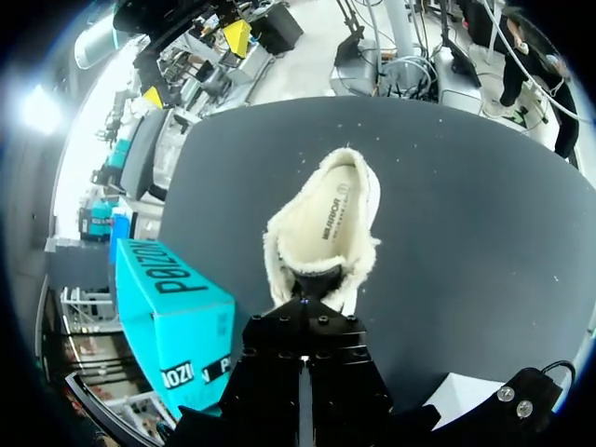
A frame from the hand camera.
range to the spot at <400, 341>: 19.7 centimeters
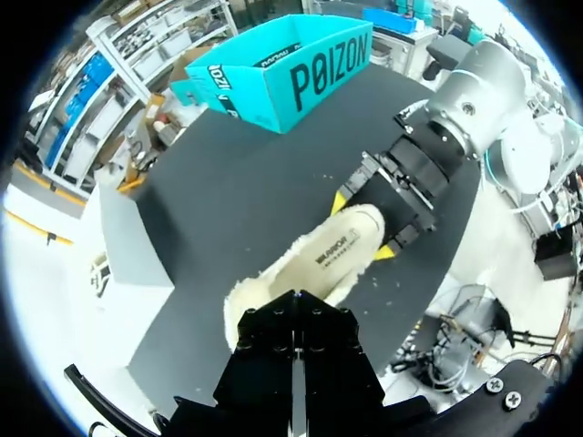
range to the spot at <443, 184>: 16.2 centimeters
